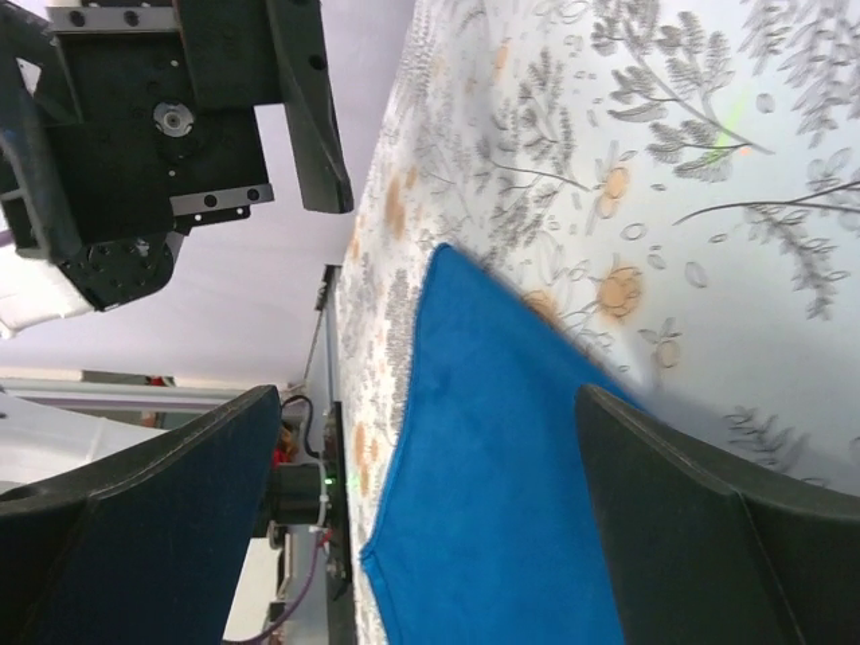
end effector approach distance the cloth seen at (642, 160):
68mm
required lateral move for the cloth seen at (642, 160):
right
